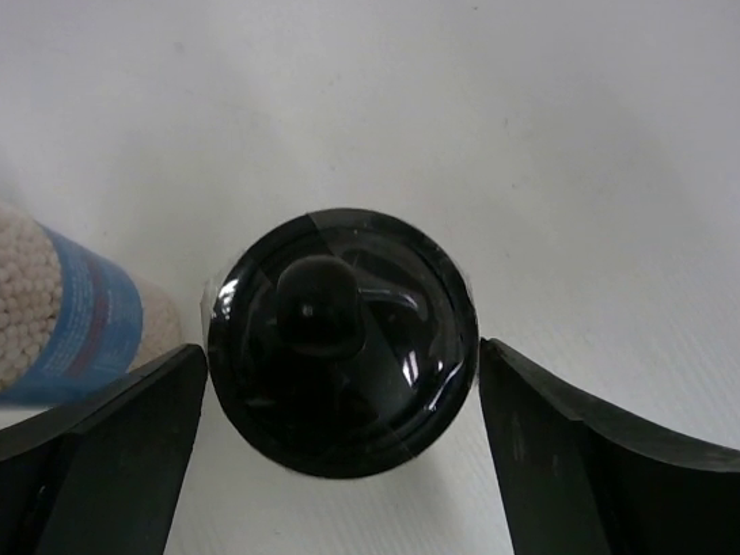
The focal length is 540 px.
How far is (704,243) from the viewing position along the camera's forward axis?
23.0cm

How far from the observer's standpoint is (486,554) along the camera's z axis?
20.2 centimetres

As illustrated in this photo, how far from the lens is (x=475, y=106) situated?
0.826ft

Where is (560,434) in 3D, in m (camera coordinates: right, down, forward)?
(0.031, 0.026, 0.088)

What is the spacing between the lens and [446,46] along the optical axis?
0.261 meters

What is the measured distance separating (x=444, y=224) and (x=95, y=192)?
0.163m

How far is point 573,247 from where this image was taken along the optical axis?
23.2cm

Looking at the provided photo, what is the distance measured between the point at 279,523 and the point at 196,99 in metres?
0.196

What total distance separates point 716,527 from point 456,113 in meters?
0.224

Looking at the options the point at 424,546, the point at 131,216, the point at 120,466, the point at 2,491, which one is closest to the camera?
the point at 2,491

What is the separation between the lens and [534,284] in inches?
9.00

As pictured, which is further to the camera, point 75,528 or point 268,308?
point 268,308

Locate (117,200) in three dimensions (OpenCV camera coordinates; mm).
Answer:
(-118, -36, 247)

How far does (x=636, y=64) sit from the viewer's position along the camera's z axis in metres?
0.254

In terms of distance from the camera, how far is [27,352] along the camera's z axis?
137 mm

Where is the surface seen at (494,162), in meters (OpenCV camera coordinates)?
(0.056, -0.052, 0.244)

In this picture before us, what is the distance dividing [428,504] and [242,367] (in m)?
0.124

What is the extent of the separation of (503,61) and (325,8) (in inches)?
3.65

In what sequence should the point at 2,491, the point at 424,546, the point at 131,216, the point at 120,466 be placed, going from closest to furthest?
the point at 2,491, the point at 120,466, the point at 424,546, the point at 131,216

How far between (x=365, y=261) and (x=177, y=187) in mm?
160

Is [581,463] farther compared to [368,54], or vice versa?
[368,54]

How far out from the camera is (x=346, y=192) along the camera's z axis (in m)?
0.243

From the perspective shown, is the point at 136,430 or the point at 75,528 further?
the point at 136,430
